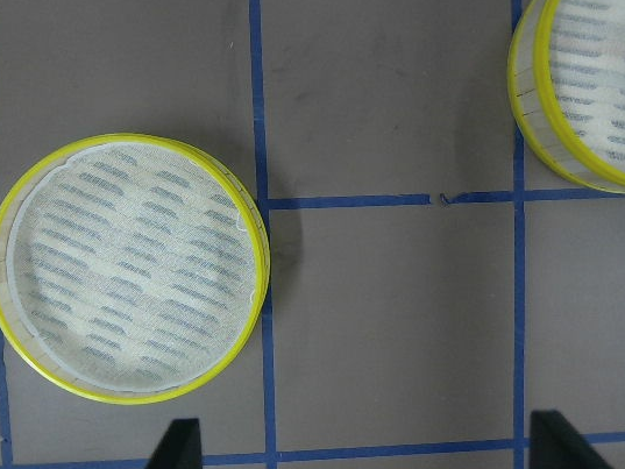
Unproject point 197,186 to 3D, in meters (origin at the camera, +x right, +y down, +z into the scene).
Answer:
(-0.098, -0.041, 0.460)

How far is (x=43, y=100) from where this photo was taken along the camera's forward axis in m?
0.478

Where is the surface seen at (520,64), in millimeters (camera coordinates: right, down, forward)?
(181, -147, 459)

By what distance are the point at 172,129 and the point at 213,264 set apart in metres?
0.127

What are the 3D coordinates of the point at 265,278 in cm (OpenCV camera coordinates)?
(-3.9, 3.7, 45.0)

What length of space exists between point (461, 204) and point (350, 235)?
0.352 feet

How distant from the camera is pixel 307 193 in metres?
0.492

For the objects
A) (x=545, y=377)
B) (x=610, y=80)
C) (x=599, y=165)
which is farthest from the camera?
(x=545, y=377)

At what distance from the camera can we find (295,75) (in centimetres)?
48.3

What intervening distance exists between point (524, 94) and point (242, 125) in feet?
0.820

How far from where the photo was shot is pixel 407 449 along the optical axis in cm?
51.7

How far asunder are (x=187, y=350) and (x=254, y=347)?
0.062 m

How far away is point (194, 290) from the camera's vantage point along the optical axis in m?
0.471

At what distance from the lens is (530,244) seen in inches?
19.80

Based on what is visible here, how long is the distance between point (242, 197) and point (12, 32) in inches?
10.11

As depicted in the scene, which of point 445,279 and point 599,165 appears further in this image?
point 445,279

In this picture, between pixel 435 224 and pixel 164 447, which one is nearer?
pixel 164 447

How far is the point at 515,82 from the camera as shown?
47.4 centimetres

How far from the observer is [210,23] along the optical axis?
477 millimetres

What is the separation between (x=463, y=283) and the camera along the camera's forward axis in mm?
504

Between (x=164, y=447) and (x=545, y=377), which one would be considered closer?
(x=164, y=447)

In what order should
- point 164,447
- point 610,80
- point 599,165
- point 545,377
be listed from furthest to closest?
point 545,377 → point 610,80 → point 599,165 → point 164,447

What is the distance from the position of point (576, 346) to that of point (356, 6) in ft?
1.248
